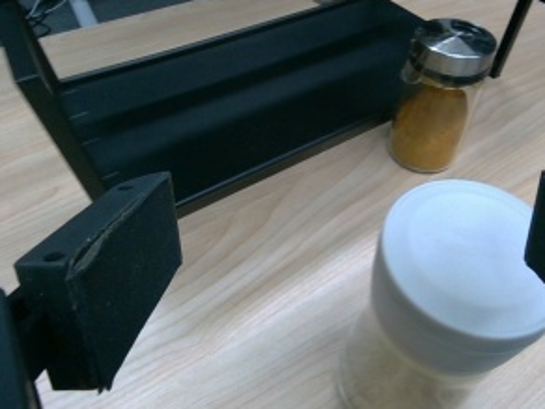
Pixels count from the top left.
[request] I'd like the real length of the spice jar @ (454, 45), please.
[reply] 10.9 cm.
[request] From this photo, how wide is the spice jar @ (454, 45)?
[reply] 5.0 cm.
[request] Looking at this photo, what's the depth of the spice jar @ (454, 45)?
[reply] 26.1 cm.
